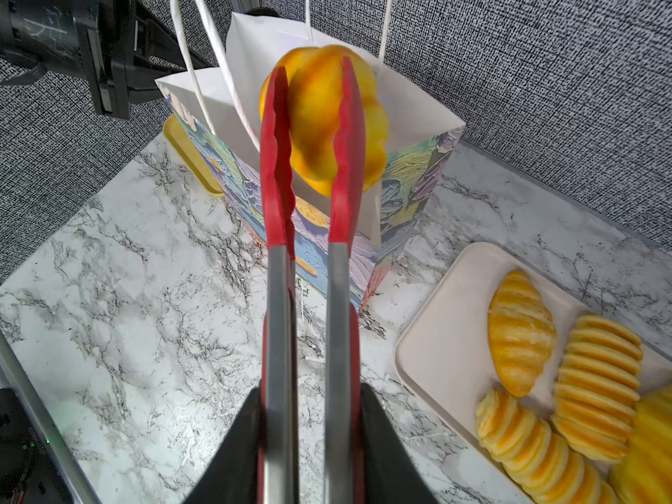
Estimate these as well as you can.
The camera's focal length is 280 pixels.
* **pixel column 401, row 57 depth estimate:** 19 inches
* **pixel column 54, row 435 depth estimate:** 14 inches
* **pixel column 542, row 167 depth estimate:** 18 inches
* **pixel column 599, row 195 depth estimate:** 18 inches
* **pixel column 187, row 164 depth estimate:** 19 inches
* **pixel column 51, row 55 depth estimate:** 7 inches
